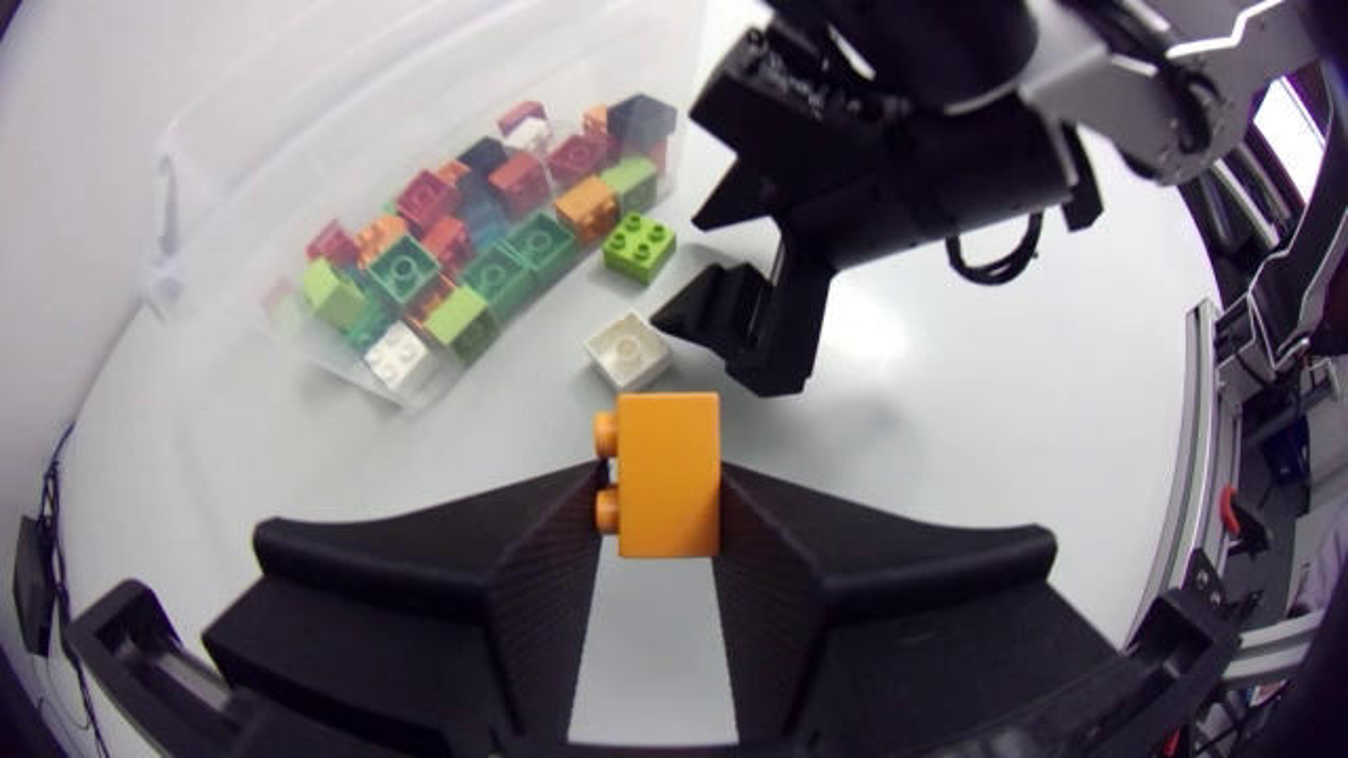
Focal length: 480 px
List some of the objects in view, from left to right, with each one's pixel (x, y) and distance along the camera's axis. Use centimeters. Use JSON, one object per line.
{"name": "lime green toy brick", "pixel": [329, 291], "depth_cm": 14.3}
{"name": "red toy brick", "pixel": [333, 243], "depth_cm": 13.0}
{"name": "lime green toy brick", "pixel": [375, 318], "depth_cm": 17.7}
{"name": "white toy brick", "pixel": [399, 358], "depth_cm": 20.6}
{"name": "lime green toy brick", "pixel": [405, 270], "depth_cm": 17.3}
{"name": "red toy brick", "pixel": [428, 196], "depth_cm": 15.5}
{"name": "red toy brick", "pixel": [449, 241], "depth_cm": 18.3}
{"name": "lime green toy brick", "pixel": [466, 325], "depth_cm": 23.2}
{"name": "lime green toy brick", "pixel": [496, 274], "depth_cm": 22.7}
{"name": "red toy brick", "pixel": [521, 182], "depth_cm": 19.3}
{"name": "white toy brick", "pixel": [533, 135], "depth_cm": 17.8}
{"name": "lime green toy brick", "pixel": [540, 243], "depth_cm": 23.9}
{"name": "red toy brick", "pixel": [578, 156], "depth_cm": 21.5}
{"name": "white toy brick", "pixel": [628, 352], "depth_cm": 24.0}
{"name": "lime green toy brick", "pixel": [632, 180], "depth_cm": 26.8}
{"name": "lime green toy brick", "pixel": [639, 247], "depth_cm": 26.5}

